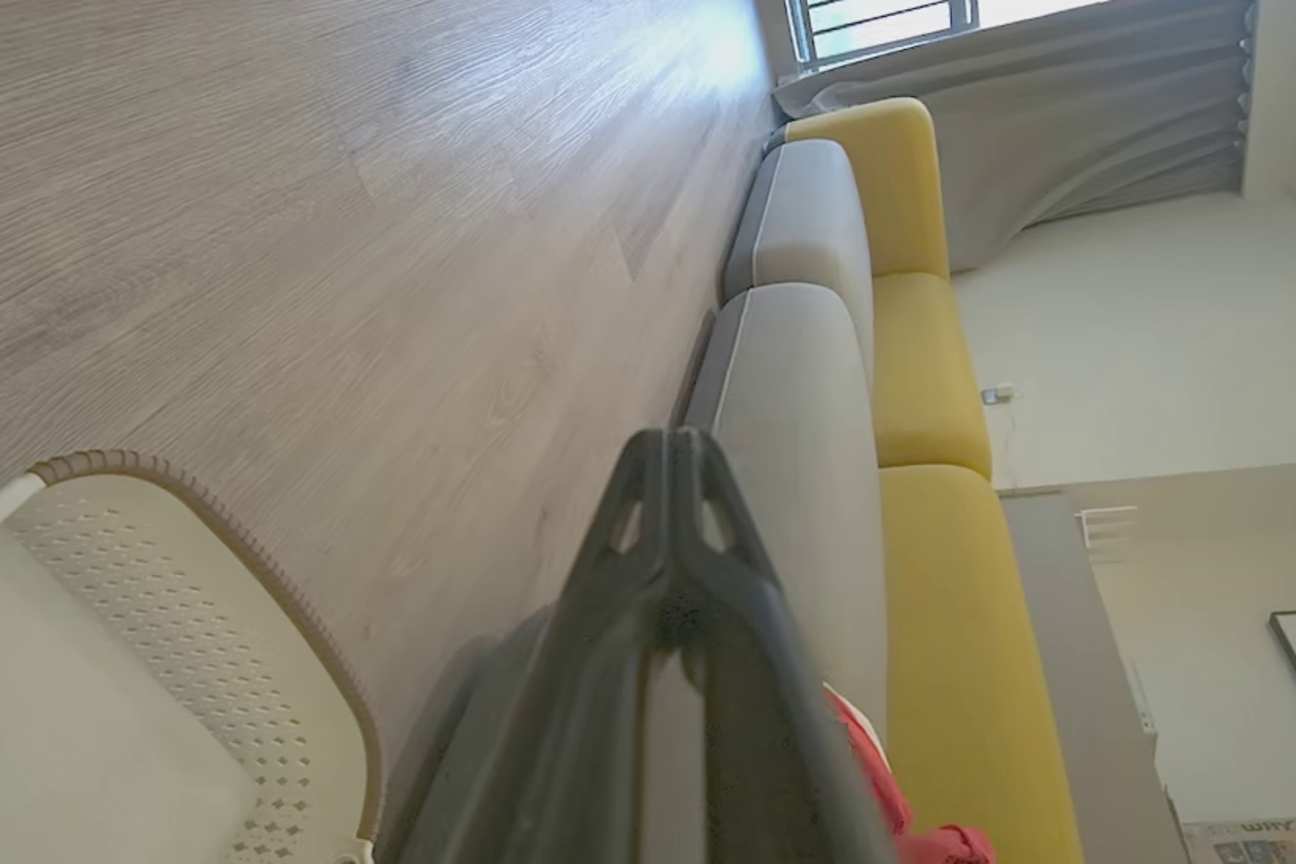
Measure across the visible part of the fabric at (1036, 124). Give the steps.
Physical span ≈ 91.1 cm
Edges: (1010, 24), (1061, 217)
Span in pixels = sqrt((1061 - 1010)^2 + (217 - 24)^2) = 200 px
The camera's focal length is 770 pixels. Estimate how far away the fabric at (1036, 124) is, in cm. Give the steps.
Distance from the camera = focal length * physical span / span in pixels = 770 * 91.1 / 200 = 350.7 cm
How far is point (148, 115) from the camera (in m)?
0.550
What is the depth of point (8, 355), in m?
0.441
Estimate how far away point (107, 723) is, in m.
0.412
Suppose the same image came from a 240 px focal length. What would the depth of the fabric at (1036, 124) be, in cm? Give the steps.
Distance from the camera = focal length * physical span / span in pixels = 240 * 91.1 / 200 = 109.3 cm
